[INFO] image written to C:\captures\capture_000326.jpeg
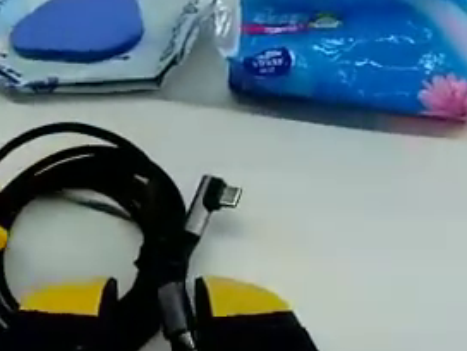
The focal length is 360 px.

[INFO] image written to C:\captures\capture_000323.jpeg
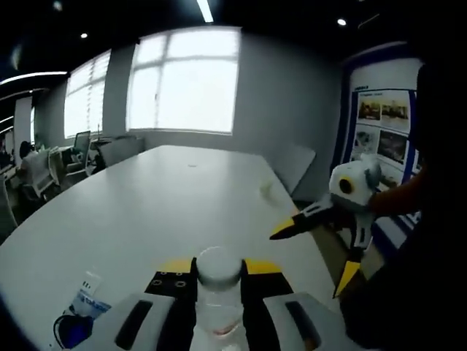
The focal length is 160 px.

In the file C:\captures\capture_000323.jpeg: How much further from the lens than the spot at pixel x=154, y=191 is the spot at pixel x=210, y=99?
Roughly 109.0 cm farther from the camera.

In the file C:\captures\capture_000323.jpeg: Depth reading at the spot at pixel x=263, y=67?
Looks like 144.7 cm.

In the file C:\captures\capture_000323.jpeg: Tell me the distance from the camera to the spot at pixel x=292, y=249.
The camera is 39.8 cm from the spot at pixel x=292, y=249.

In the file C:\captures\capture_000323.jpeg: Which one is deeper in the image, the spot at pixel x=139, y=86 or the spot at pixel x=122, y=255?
I'd go with the spot at pixel x=139, y=86.

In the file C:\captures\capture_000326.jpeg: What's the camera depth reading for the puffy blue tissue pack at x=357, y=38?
Estimated at 16.6 cm.

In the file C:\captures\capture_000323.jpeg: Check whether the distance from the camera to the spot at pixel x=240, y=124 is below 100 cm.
No

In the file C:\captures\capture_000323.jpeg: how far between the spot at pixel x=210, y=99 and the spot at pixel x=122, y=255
About 189.8 cm, straight-line.

